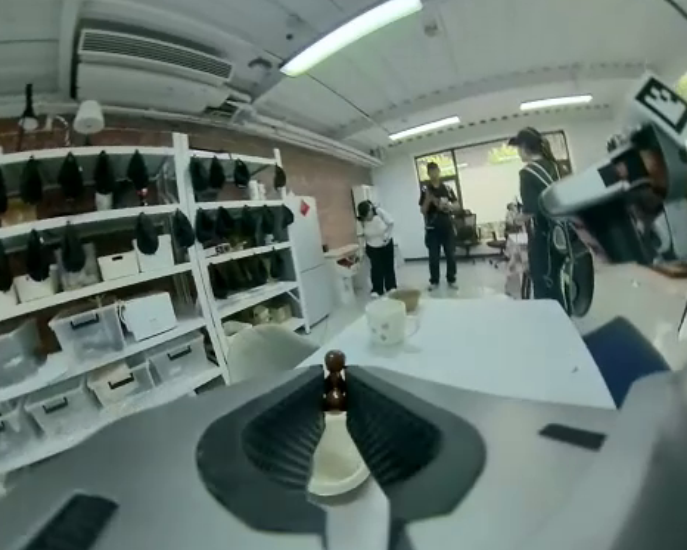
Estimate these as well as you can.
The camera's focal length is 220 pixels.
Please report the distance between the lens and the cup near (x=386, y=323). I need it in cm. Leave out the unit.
55
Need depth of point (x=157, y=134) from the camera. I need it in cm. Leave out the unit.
167
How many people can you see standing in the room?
I can see three people standing in the room.
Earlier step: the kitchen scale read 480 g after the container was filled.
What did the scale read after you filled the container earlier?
The scale read 480 g.
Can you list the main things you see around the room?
Shelves, storage bins, table, cups, people, ceiling lights
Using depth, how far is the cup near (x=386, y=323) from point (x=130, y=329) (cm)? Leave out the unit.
168
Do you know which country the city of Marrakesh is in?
Morocco
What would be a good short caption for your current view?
Gripper holding a spoon in a busy workshop
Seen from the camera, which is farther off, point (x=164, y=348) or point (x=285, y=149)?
point (x=285, y=149)
